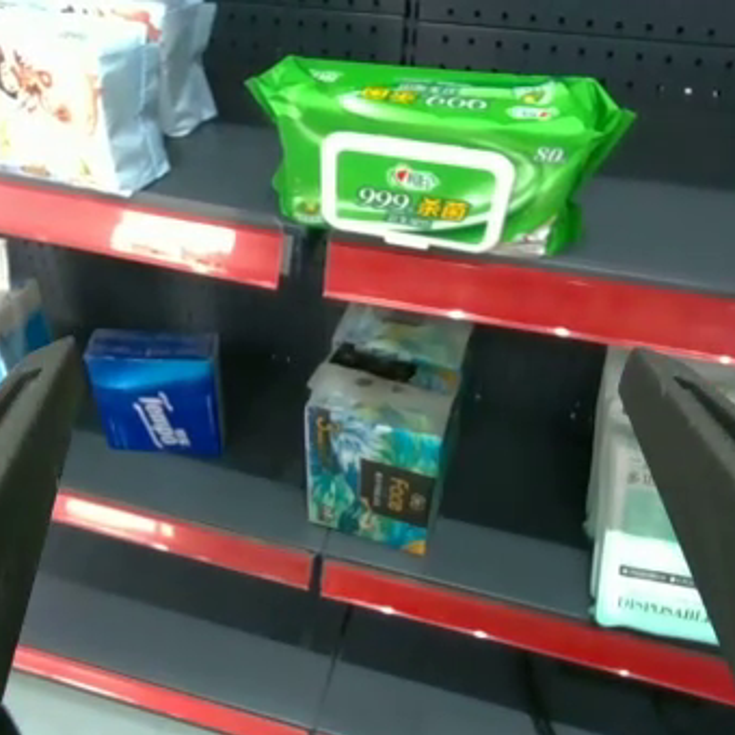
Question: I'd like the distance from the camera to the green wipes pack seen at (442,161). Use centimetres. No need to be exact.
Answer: 42

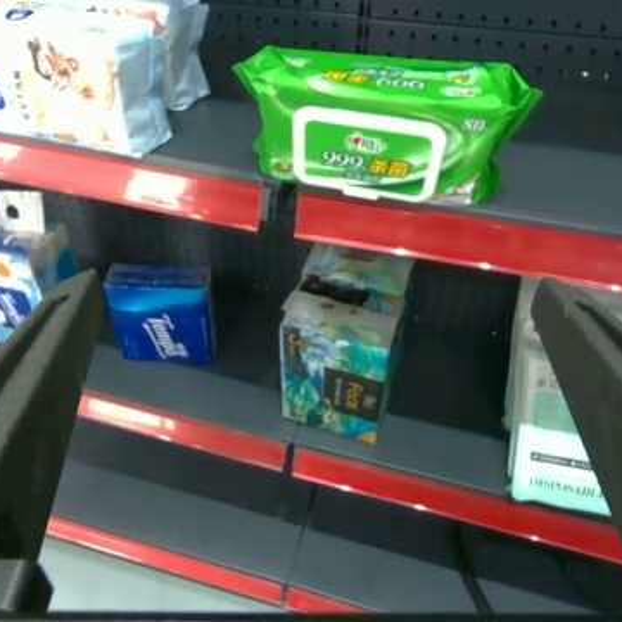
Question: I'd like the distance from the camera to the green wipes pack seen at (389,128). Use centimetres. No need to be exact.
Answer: 42

